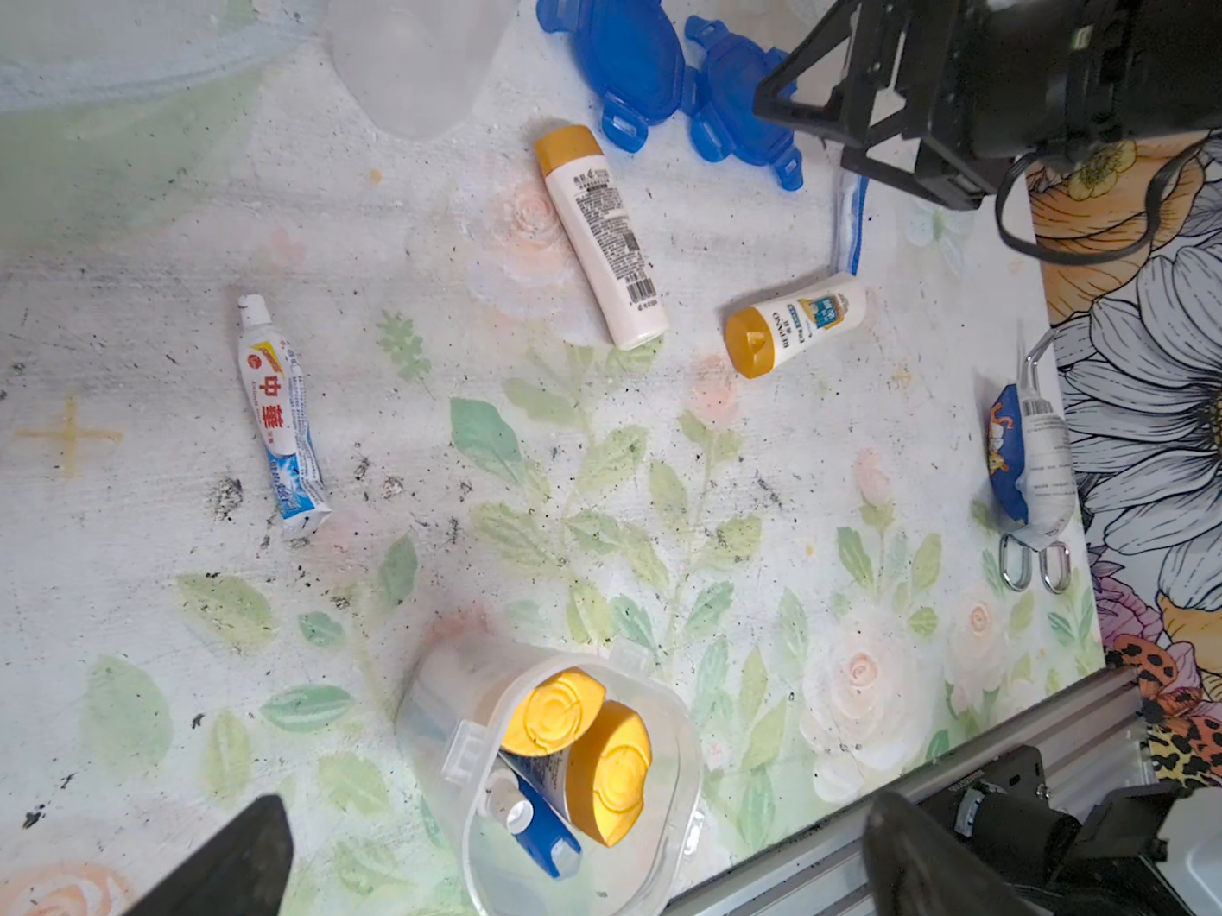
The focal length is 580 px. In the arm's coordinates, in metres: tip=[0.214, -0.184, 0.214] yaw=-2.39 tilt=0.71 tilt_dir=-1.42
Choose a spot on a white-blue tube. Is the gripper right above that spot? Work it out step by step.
White-blue tube: pixel (281, 421)
Where the gripper would land: (469, 720)
Offset right in the image ≈ -0.054 m
Offset up in the image ≈ 0.099 m
Image right, in the arm's axes = (cos(yaw), sin(yaw)) = (cos(-2.39), sin(-2.39)) = (-0.731, -0.683)
Image up, in the arm's axes = (-sin(yaw), cos(yaw)) = (0.683, -0.731)
Move = offset right · image right + offset up · image up = -0.054 · (-0.731, -0.683) + 0.099 · (0.683, -0.731) = (0.107, -0.035) m
New position = tip + move = (0.214, -0.184) + (0.107, -0.035) = (0.321, -0.219) m
Length of the move = √(0.107² + (-0.035)²) = 0.113 m
Lined up (within 0.02 m)? 0.113 ≥ 0.02, so no
